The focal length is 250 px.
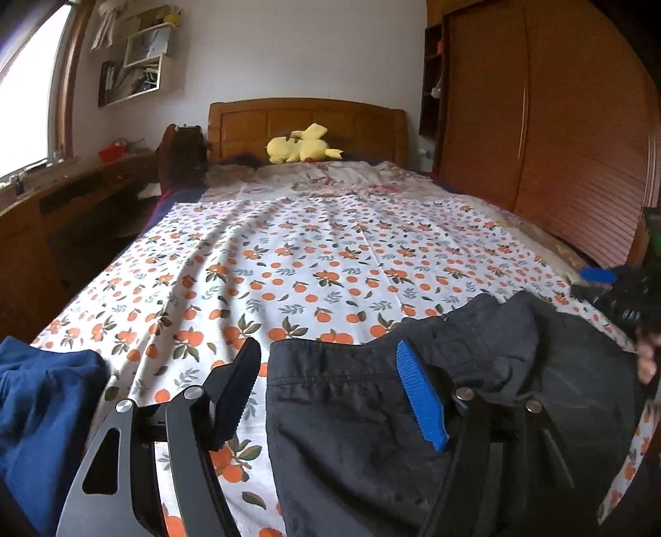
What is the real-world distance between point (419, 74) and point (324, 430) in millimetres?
2381

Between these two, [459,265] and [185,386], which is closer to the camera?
[185,386]

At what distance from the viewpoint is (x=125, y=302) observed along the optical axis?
0.346m

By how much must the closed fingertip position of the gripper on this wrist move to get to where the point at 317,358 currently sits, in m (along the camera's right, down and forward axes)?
(-0.012, 0.048, 0.121)

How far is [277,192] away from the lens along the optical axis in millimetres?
1041

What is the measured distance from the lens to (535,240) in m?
0.630

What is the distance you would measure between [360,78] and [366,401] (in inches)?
82.43

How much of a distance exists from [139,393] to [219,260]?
0.300 metres

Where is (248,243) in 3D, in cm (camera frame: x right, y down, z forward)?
(-18.1, -7.8, 55.4)

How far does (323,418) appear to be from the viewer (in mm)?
190

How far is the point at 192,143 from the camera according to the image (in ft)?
3.653

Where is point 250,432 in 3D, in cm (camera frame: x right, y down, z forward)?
(-7.6, 15.1, 20.7)

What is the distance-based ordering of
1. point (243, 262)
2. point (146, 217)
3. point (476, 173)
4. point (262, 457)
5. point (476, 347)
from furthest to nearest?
point (476, 173) > point (146, 217) > point (243, 262) > point (476, 347) > point (262, 457)

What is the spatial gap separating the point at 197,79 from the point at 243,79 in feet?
1.177

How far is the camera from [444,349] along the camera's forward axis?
269 millimetres

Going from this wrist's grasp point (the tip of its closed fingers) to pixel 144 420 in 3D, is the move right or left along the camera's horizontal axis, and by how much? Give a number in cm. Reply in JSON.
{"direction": "left", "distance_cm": 6.2}

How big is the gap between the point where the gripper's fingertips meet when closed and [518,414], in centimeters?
9.7

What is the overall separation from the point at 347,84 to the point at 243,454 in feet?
6.920

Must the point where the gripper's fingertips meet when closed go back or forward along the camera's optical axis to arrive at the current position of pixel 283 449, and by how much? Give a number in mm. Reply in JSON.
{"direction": "forward", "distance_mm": 40}

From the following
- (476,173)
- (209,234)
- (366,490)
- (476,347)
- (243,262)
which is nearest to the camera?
(366,490)

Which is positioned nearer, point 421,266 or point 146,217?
point 421,266

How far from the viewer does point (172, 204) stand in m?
0.853

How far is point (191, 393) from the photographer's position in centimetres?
6.8

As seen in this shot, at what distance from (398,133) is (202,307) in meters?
1.933

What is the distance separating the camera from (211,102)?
4.514 ft

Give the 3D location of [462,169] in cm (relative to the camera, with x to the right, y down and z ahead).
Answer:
(82.9, -67.1, 131.2)
